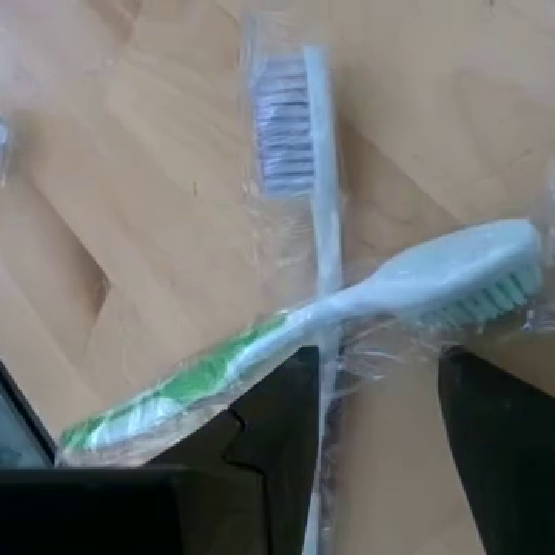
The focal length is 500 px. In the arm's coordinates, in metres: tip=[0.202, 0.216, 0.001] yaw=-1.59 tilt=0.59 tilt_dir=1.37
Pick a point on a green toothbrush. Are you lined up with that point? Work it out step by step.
Green toothbrush: at (329, 315)
Where the gripper would land: (386, 358)
Error right in the image ≈ -0.010 m
Error up in the image ≈ 0.011 m
Image right, in the arm's axes = (cos(yaw), sin(yaw)) = (cos(-1.59), sin(-1.59)) = (-0.019, -1.000)
Image up, in the arm's axes = (-sin(yaw), cos(yaw)) = (1.000, -0.019)
Move = error right × image right + error up × image up = -0.010 × (-0.019, -1.000) + 0.011 × (1.000, -0.019) = (0.011, 0.010) m
Goal = tip + move = (0.202, 0.216) + (0.011, 0.010) = (0.213, 0.226) m
Length of the move = √(0.011² + 0.010²) = 0.015 m
Lined up (within 0.02 m)? 0.015 < 0.02, so yes
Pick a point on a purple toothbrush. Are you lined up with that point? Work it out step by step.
Purple toothbrush: at (306, 171)
Where the gripper would land: (386, 358)
Error right in the image ≈ -0.019 m
Error up in the image ≈ 0.041 m
Image right, in the arm's axes = (cos(yaw), sin(yaw)) = (cos(-1.59), sin(-1.59)) = (-0.019, -1.000)
Image up, in the arm's axes = (-sin(yaw), cos(yaw)) = (1.000, -0.019)
Move = error right × image right + error up × image up = -0.019 × (-0.019, -1.000) + 0.041 × (1.000, -0.019) = (0.041, 0.018) m
Goal = tip + move = (0.202, 0.216) + (0.041, 0.018) = (0.243, 0.234) m
Length of the move = √(0.041² + 0.018²) = 0.045 m
Lined up (within 0.02 m)? 0.045 ≥ 0.02, so no
